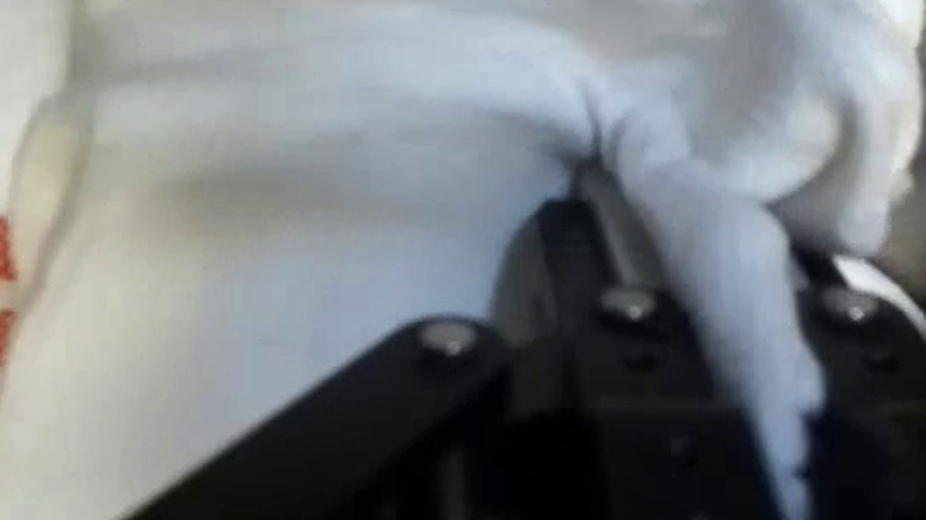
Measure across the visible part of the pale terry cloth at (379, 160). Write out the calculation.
Physical size ≈ 11.3 cm
Opposite edges: (13, 212), (918, 85)
Apparent size = √((918 − 13)² + (212 − 85)²) = 914 px
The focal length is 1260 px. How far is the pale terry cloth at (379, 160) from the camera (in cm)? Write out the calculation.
Depth = focal length × physical size / apparent size = 1260 × 11.3 / 914 = 15.6 cm
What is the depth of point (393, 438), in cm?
10.9
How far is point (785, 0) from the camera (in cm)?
15.0
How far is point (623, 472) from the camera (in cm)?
9.6
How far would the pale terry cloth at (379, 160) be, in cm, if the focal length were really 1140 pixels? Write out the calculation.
Depth = focal length × physical size / apparent size = 1140 × 11.3 / 914 = 14.1 cm
